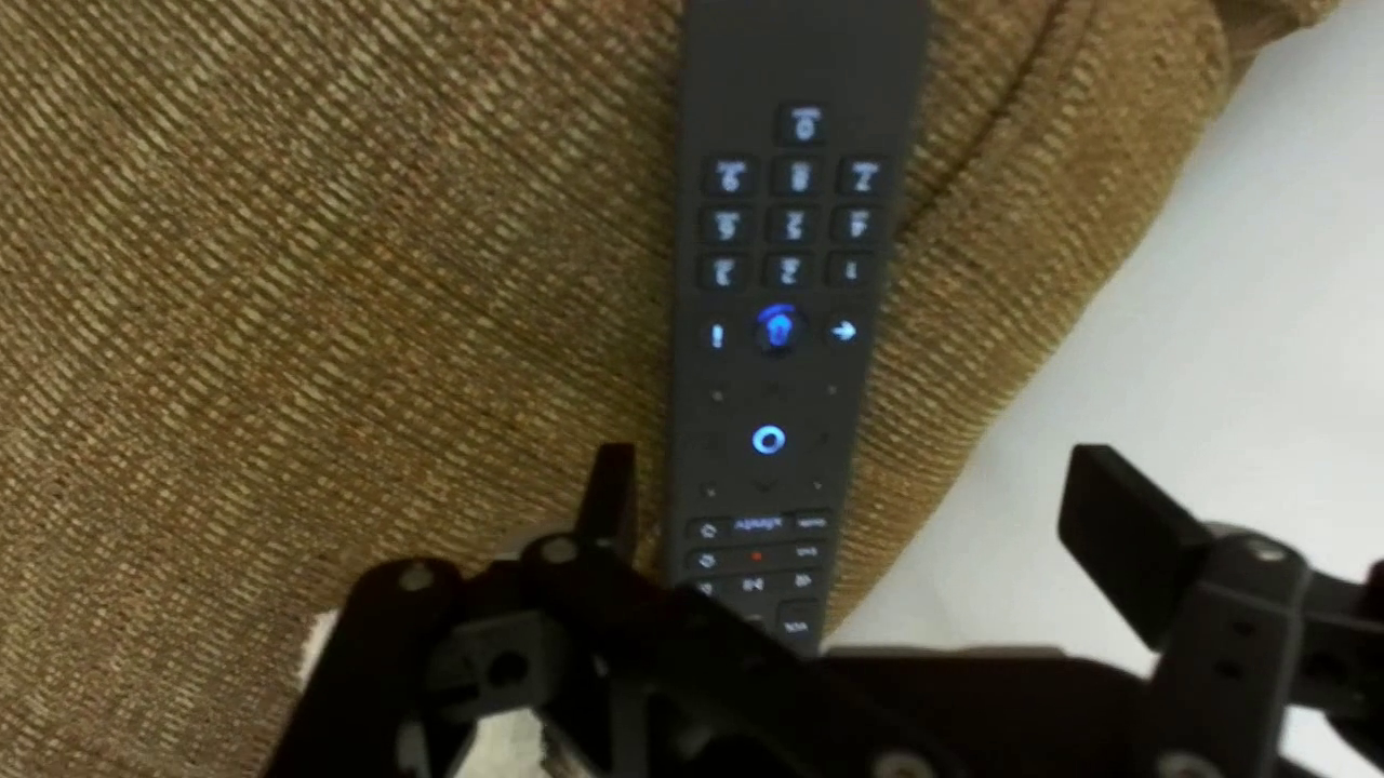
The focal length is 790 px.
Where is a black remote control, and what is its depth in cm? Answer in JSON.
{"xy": [800, 88], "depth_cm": 15.1}
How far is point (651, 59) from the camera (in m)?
0.159
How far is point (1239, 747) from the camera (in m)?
0.072
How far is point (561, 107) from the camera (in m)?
0.163
